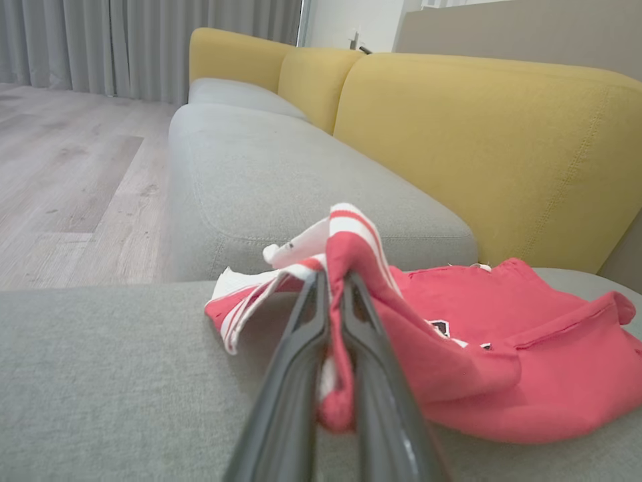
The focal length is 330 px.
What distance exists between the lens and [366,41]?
1.912m

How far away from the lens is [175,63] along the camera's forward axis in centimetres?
299.6

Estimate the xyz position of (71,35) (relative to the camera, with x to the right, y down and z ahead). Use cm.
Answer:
(-200.8, -166.3, 265.8)

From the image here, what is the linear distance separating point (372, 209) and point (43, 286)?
77.9 centimetres

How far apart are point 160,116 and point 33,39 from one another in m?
1.245

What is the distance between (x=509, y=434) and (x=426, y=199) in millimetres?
614

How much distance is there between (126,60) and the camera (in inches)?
113.09

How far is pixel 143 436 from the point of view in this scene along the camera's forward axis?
156mm

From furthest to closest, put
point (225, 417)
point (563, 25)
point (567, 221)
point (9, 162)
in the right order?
point (9, 162)
point (563, 25)
point (567, 221)
point (225, 417)

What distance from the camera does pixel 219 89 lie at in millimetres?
1869

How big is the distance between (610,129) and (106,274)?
1128 millimetres

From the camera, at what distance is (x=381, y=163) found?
1.107 m

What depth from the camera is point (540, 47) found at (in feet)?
3.033

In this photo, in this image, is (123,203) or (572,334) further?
(123,203)

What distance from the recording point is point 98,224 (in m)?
1.039

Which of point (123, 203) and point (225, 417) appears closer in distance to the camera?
point (225, 417)

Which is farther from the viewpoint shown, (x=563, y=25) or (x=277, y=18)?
(x=277, y=18)

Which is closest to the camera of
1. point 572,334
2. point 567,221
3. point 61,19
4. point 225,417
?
point 225,417

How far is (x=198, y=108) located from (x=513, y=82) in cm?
96.2

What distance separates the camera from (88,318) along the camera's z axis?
0.762 ft

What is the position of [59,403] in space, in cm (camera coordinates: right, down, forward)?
(-13.7, 8.5, 16.5)

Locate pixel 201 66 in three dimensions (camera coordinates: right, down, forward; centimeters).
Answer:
(-86.9, -127.3, 244.2)

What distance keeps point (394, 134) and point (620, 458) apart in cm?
99.0
